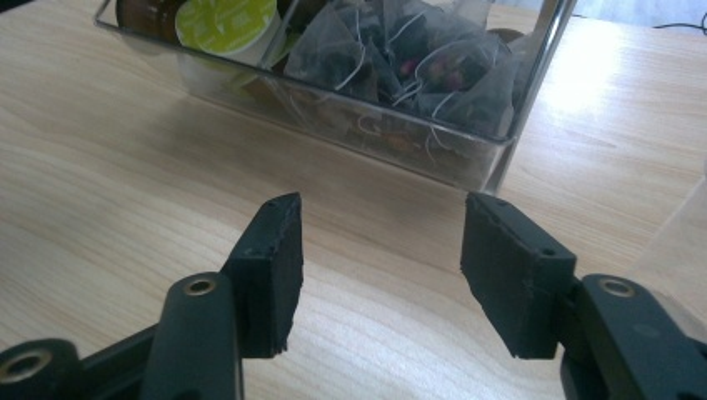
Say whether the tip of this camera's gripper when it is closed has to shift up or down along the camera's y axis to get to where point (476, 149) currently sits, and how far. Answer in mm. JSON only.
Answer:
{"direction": "up", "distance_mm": 31}

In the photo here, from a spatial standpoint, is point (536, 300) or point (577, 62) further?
point (577, 62)

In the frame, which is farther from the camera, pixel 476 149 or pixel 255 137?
pixel 255 137

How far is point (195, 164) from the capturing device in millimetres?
252

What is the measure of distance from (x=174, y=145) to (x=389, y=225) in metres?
0.170

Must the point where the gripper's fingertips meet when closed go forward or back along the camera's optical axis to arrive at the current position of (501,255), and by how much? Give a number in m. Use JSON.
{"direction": "back", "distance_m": 0.029}

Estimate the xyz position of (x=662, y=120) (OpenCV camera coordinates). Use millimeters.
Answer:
(236, -60, 274)

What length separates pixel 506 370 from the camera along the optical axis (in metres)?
0.163

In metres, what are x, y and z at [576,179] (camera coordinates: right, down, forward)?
(0.147, -0.013, 0.237)

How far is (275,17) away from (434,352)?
0.190 metres

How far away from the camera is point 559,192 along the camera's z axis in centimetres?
23.0

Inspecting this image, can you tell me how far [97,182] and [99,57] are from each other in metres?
0.187

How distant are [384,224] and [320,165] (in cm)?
6.4

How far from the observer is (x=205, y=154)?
259mm

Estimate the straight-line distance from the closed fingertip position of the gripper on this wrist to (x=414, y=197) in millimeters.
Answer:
121

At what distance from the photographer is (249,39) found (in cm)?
19.3

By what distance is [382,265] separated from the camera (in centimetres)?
19.8

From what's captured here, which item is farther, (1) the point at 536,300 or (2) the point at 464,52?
(2) the point at 464,52

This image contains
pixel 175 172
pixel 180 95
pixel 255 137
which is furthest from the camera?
pixel 180 95

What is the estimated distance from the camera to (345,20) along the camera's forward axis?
0.720 ft

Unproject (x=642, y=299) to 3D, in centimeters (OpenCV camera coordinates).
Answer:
(5.0, 1.7, 6.2)

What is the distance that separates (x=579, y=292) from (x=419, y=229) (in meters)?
0.146

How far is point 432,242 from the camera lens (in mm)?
208

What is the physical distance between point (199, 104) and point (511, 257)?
287 mm

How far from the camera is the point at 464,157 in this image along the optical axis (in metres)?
0.192

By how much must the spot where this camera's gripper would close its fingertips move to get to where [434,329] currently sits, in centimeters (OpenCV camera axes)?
(3.1, 5.6, 6.3)

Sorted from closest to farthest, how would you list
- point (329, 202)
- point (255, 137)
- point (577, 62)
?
1. point (329, 202)
2. point (255, 137)
3. point (577, 62)
